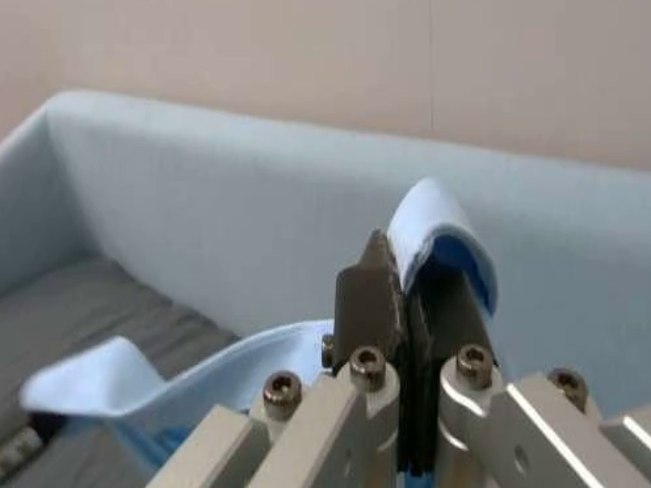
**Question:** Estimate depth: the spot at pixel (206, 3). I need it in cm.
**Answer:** Around 95.6 cm.

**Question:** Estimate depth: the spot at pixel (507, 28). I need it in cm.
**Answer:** Around 60.8 cm.

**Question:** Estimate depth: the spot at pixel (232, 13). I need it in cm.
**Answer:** Around 92.1 cm.

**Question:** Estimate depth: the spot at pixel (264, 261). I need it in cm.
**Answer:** Around 88.6 cm.

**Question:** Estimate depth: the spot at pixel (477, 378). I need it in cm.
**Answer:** Around 8.4 cm.

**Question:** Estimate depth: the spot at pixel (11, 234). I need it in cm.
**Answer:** Around 127.1 cm.

